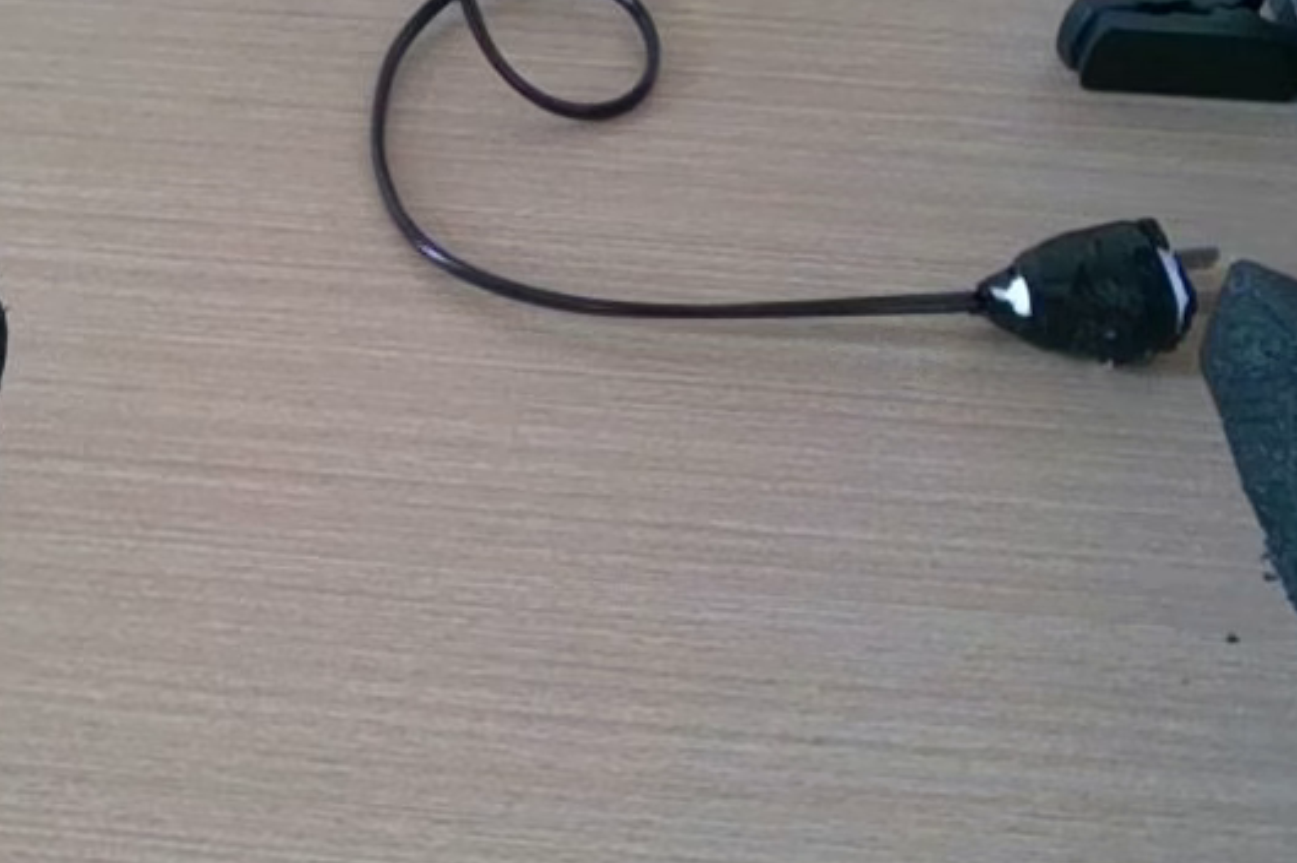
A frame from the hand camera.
Q: the black plug how wide
A: 2.8 centimetres.
Q: Range to the black plug?
A: 32.7 centimetres.
Q: What is the maximum extent of the black plug?
A: 4.3 centimetres.
